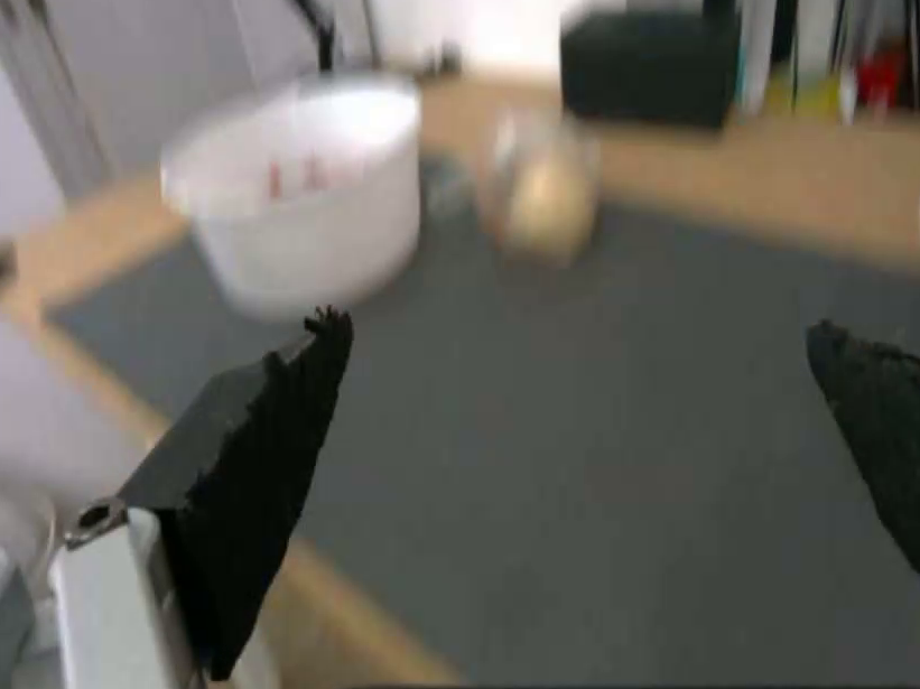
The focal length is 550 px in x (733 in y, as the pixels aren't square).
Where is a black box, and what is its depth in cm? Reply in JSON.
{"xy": [638, 64], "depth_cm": 64.0}
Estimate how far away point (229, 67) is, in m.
1.191
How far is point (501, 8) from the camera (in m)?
0.873
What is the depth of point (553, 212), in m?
0.488
